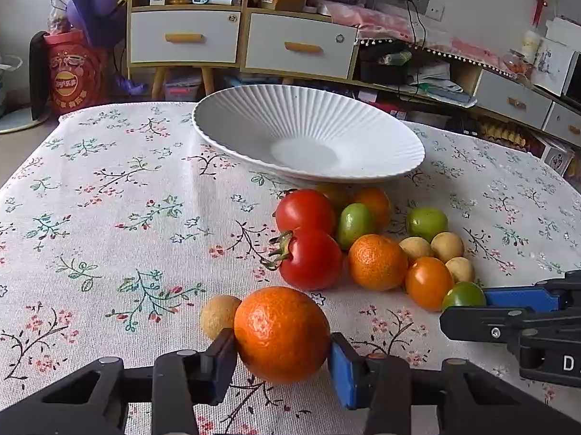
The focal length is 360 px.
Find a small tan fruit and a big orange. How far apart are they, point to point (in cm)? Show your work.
Small tan fruit: pixel (218, 315), depth ≈ 16.1 cm
Big orange: pixel (281, 334), depth ≈ 13.1 cm
Offset in the image plane ≈ 2.9 cm
Depth offset = 16.1 − 13.1 = 3.0 cm
Straight-line distance = √(offset in the image plane² + depth offset²) = √(2.9² + 3.0²) = 4.2 cm
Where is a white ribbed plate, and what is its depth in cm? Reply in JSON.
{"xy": [254, 126], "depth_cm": 32.2}
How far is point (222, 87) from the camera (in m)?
1.15
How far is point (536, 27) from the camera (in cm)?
110.6
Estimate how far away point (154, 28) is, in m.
0.89
